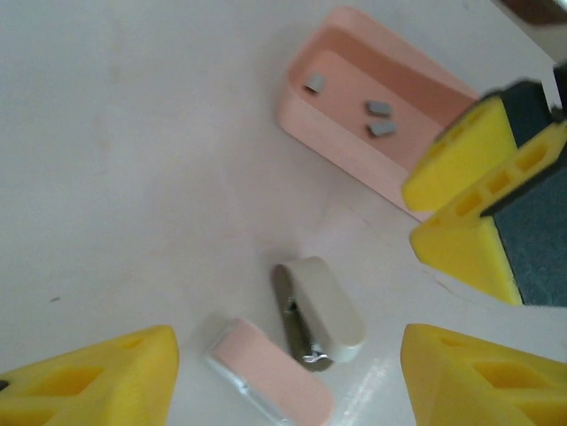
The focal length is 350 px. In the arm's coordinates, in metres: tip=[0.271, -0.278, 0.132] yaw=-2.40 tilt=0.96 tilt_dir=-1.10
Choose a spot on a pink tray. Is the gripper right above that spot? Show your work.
Pink tray: pixel (365, 62)
Going straight down, the gripper lands at: (227, 361)
Gap right in the picture ≈ 0.115 m
Gap up in the picture ≈ 0.258 m
Picture right, in the arm's axes = (cos(yaw), sin(yaw)) = (cos(-2.40), sin(-2.40)) = (-0.737, -0.675)
Picture up, in the arm's axes = (-sin(yaw), cos(yaw)) = (0.675, -0.737)
Move = gap right × picture right + gap up × picture up = 0.115 × (-0.737, -0.675) + 0.258 × (0.675, -0.737) = (0.089, -0.268) m
New position = tip + move = (0.271, -0.278) + (0.089, -0.268) = (0.360, -0.546) m
Length of the move = √(0.089² + (-0.268)²) = 0.282 m
Lined up (within 0.02 m)? 0.282 ≥ 0.02, so no
